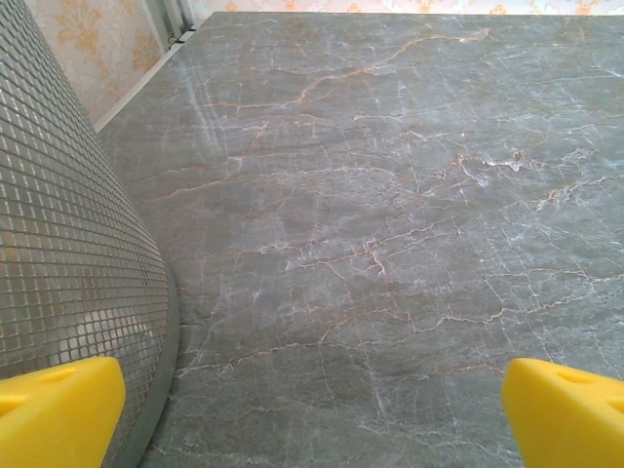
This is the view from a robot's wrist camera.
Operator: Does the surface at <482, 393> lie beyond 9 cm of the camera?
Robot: yes
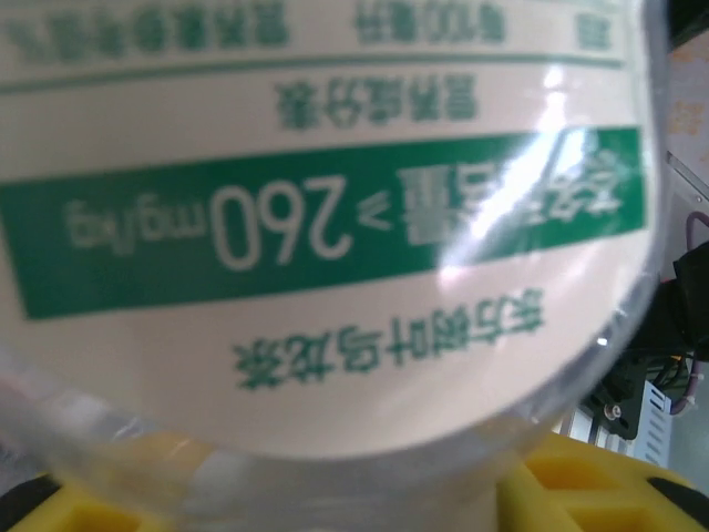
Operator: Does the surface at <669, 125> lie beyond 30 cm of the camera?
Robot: yes
